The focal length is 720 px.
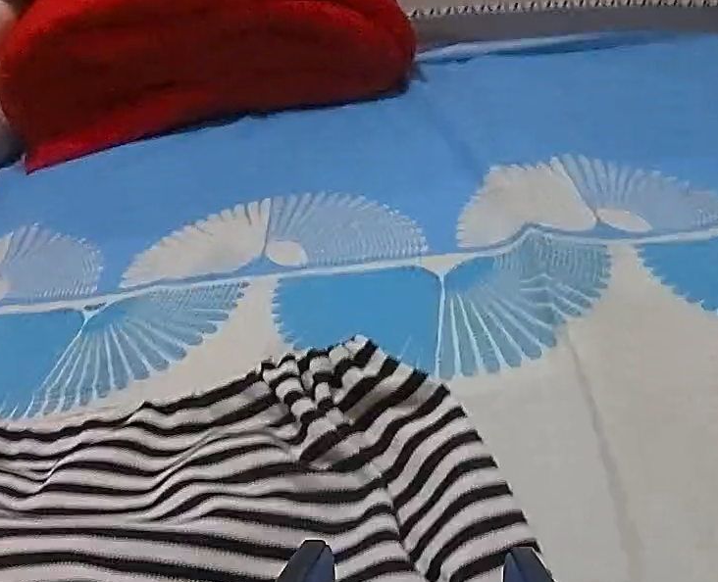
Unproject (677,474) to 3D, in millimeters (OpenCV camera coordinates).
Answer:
(169, 95, 356)

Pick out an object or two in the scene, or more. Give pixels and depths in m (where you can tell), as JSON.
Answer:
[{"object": "small black-and-white striped garment", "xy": [114, 517]}, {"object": "red blanket", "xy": [212, 27], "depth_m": 0.904}]

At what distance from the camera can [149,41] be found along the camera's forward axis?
909 mm

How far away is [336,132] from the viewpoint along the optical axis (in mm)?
891

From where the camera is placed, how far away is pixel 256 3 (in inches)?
34.88

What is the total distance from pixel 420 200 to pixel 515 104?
0.929ft

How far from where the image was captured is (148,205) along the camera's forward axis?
2.604ft

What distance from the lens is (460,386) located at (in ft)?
1.474

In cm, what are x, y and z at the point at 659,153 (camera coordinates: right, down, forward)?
(31.1, -15.2, 72.0)

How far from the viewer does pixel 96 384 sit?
0.523m

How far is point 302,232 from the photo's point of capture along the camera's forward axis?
0.673m

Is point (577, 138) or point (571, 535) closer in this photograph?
point (571, 535)

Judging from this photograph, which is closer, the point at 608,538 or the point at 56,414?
the point at 608,538

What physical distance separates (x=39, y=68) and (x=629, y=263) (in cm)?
79.4

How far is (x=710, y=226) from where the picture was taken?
1.887 ft

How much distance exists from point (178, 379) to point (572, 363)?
0.271 meters

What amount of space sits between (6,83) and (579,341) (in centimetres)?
84.7
